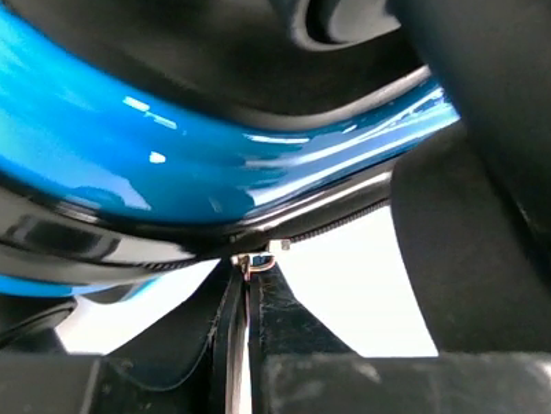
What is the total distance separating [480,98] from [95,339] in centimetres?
18.2

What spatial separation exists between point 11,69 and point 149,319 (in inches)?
6.32

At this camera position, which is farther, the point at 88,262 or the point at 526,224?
the point at 88,262

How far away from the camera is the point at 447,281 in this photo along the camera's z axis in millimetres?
76

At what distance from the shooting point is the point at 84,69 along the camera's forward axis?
0.265 feet

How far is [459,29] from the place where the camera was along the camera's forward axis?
0.066 m

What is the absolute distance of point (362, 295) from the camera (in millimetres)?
314

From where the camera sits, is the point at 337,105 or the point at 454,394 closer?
the point at 454,394

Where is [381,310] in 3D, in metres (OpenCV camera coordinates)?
(0.062, 0.061, 0.318)

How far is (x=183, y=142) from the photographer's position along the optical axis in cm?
9.0

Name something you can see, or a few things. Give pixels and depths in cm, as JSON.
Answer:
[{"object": "blue shell", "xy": [100, 142], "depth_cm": 8.9}]

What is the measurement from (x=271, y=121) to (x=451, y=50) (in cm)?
3.3

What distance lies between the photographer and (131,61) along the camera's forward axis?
0.262 feet

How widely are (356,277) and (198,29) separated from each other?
0.257 meters

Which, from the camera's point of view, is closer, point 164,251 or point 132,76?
point 132,76

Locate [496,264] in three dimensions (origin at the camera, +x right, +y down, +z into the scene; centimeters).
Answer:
(3.0, 0.8, 7.3)

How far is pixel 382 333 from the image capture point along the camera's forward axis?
31.0 cm

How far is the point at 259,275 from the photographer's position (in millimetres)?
124
